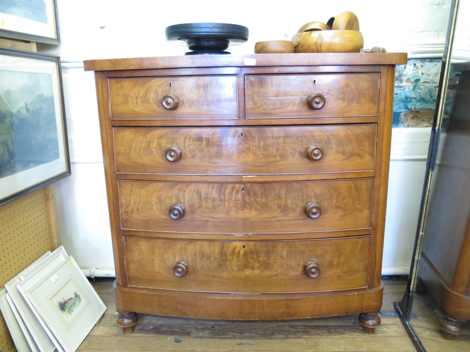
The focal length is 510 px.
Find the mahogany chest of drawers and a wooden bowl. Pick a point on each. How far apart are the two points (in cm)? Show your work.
Mahogany chest of drawers: at (247, 184), depth: about 190.8 cm
Wooden bowl: at (328, 41), depth: about 183.9 cm
Difference across the image: about 59.6 cm
Depth difference = 190.8 - 183.9 = 6.9 cm
Total distance = sqrt(difference across the image^2 + depth difference^2) = sqrt(59.6^2 + 6.9^2) = 60.0 cm
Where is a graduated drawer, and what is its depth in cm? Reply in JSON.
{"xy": [247, 150], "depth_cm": 187.6}
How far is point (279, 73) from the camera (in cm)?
181.5
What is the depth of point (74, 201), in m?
2.538
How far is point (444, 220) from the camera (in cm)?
203.0
